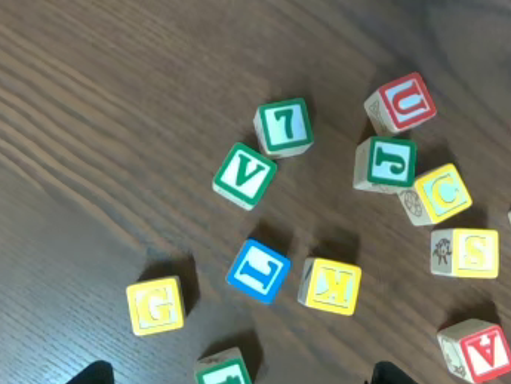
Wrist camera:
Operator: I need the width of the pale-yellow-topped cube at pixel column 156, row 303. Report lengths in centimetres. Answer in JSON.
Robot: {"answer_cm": 3.2}
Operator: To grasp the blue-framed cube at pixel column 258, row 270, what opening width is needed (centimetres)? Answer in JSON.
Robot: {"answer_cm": 3.2}
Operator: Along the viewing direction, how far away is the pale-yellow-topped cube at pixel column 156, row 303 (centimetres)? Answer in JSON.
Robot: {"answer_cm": 28.6}
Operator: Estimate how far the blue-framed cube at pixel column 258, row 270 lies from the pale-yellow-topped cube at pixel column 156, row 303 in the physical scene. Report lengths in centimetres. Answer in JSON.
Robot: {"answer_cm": 6.4}
